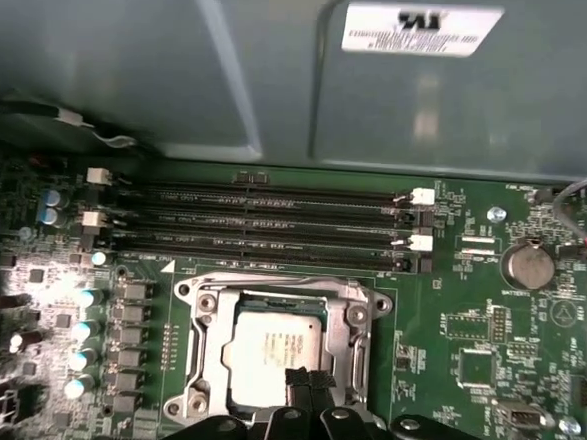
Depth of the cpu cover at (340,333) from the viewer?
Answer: Depth: 7.0in.
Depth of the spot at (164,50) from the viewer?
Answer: Depth: 4.1in.
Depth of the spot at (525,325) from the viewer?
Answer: Depth: 7.2in.
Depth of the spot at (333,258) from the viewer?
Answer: Depth: 7.4in.
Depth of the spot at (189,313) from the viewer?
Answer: Depth: 7.3in.
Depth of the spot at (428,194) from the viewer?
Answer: Depth: 6.9in.
